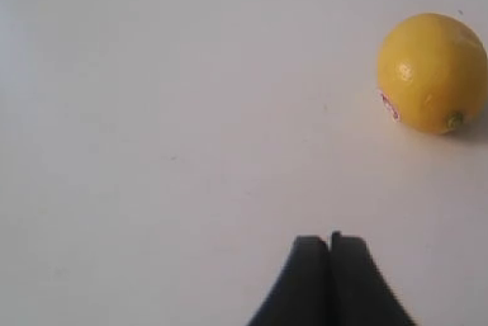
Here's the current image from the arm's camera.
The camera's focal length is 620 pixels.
- Approach-axis distance from fingertips to the lemon, please. Report lengths in m.
- ~0.174 meters
- In order to align with the lemon, should the arm translate left or right?
- right
